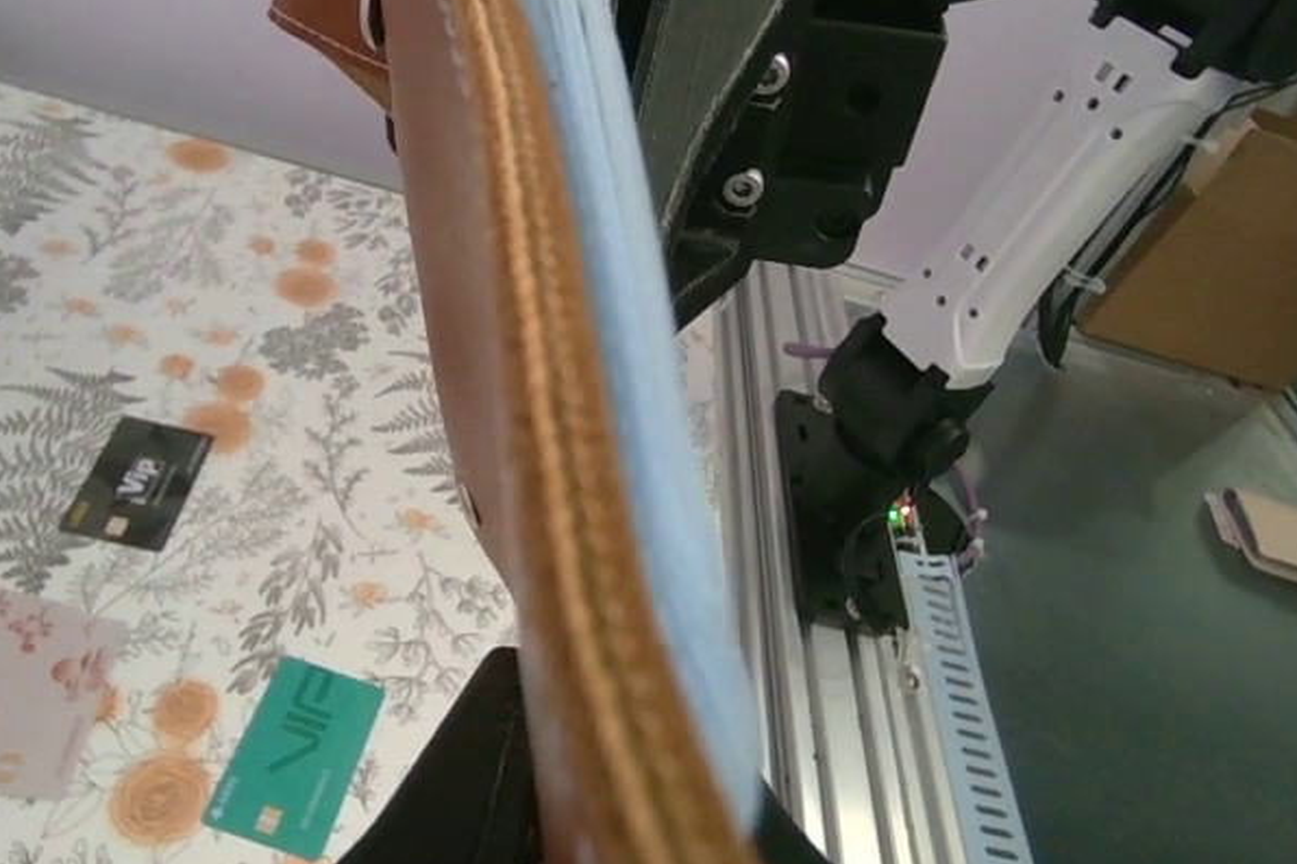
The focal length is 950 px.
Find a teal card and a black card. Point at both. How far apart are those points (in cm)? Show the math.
Teal card: at (279, 791), depth ≈ 41.7 cm
Black card: at (133, 495), depth ≈ 50.6 cm
Gap across the image ≈ 16.0 cm
Depth gap = 50.6 - 41.7 = 8.9 cm
Total distance = √(gap across the image² + depth gap²) = √(16.0² + 8.9²) = 18.3 cm
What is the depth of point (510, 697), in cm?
7.8
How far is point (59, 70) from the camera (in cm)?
80.9
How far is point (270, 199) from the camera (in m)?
0.729
